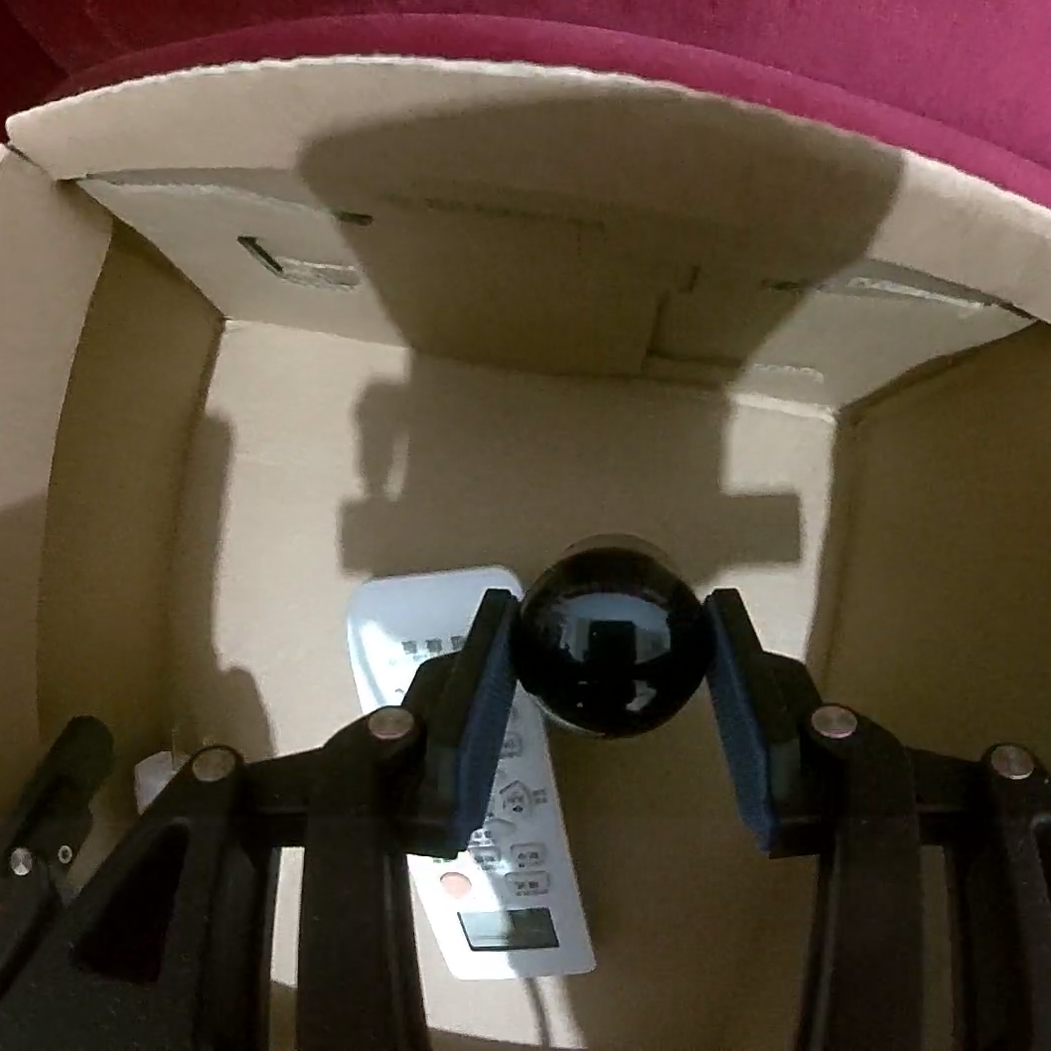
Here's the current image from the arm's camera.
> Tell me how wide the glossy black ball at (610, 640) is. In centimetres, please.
3.6 centimetres.
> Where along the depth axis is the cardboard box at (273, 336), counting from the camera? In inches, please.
7.0 inches.
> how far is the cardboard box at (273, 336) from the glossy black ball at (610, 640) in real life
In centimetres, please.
15.1 centimetres.
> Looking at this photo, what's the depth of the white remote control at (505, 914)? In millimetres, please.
136 millimetres.
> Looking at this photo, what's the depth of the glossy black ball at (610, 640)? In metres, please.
0.104 metres.
